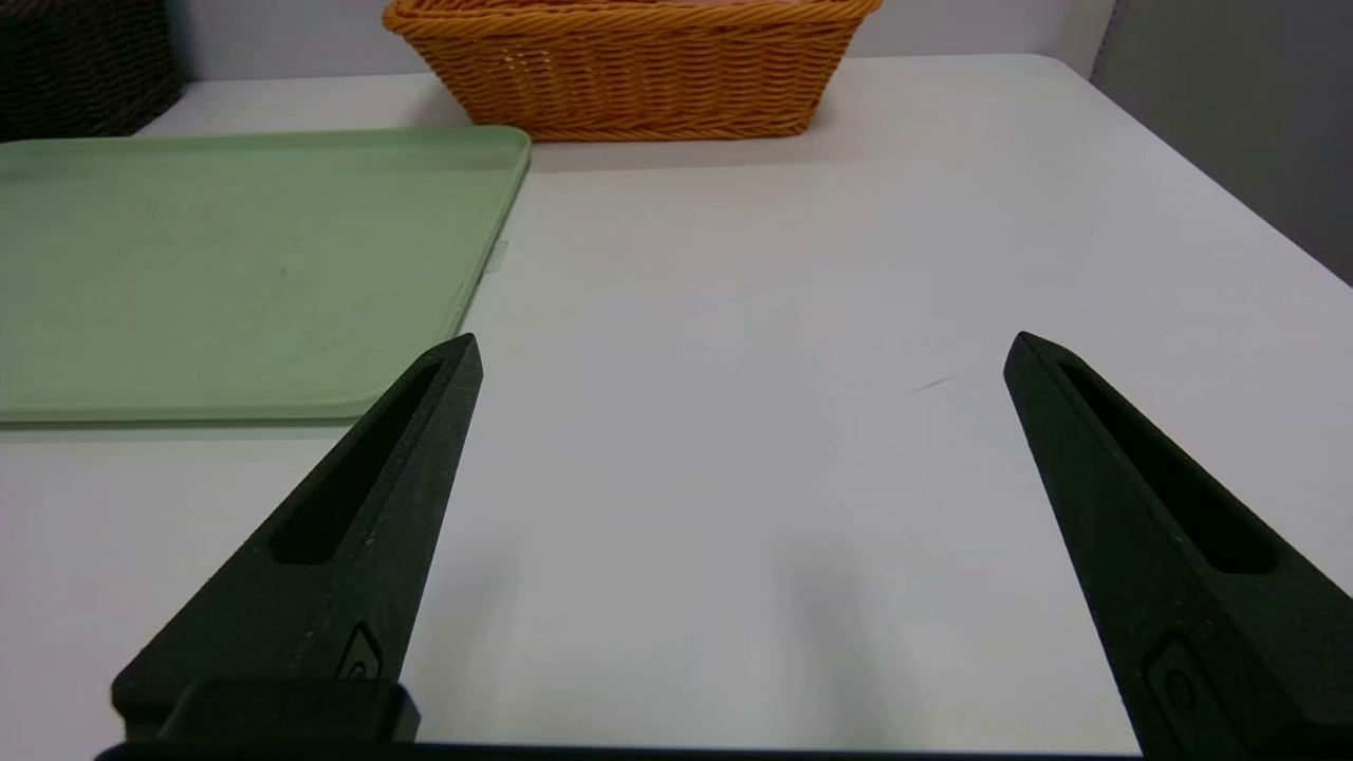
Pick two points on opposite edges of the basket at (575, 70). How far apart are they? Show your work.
Physical size ≈ 24.2 cm
Edges: (432, 70), (834, 70)
Size in the image = 834 - 432 = 402 px
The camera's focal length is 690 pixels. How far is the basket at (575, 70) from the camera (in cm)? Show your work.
Depth = focal length × physical size / size in the image = 690 × 24.2 / 402 = 41.5 cm
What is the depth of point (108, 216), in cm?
38.7
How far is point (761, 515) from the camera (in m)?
0.223
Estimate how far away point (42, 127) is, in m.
0.454
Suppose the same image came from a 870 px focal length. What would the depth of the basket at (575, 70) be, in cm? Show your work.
Depth = focal length × physical size / size in the image = 870 × 24.2 / 402 = 52.4 cm
